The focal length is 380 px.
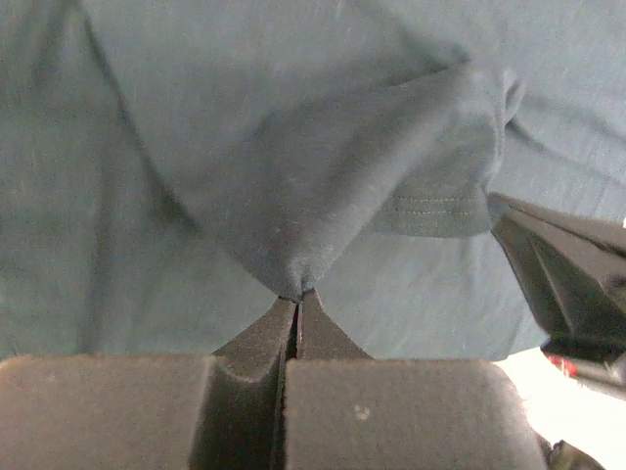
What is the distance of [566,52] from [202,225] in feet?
1.07

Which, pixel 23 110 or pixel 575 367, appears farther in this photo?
pixel 575 367

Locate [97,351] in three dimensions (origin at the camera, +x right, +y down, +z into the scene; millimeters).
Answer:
(-109, 55, 189)

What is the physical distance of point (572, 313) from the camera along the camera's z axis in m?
0.17

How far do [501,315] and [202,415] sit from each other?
480 mm

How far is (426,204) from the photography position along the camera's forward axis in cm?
22.2

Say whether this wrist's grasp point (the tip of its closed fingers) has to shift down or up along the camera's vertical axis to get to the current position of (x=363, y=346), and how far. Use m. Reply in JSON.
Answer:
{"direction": "down", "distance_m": 0.072}

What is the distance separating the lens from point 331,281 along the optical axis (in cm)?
26.5

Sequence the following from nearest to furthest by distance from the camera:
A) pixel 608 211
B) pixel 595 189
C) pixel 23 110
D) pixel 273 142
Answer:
pixel 23 110 < pixel 273 142 < pixel 595 189 < pixel 608 211

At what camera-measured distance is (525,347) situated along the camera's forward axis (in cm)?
50.1

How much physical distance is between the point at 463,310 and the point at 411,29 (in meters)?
0.28

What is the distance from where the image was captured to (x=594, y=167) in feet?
1.44

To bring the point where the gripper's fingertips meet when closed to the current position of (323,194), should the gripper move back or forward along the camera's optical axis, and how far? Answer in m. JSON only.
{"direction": "forward", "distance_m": 0.030}

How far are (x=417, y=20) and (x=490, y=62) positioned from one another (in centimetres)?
8.0

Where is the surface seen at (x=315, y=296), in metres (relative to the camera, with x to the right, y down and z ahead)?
(0.000, 0.018, 0.124)

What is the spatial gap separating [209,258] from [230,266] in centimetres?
1.3

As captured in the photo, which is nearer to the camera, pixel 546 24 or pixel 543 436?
pixel 546 24

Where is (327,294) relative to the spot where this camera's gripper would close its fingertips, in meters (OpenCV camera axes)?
(0.014, 0.021, 0.118)

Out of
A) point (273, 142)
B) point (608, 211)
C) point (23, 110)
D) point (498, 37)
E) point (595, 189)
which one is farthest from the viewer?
point (608, 211)

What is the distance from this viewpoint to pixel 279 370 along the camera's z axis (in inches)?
1.56

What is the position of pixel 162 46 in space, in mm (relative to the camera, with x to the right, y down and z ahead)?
(-61, -78, 152)

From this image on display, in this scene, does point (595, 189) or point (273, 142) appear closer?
point (273, 142)

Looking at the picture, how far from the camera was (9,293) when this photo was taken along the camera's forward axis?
157 millimetres

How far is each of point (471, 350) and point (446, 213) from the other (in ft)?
0.94

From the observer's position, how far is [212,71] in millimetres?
166

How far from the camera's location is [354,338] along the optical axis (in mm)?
308

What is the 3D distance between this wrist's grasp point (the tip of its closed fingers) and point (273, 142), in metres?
0.08
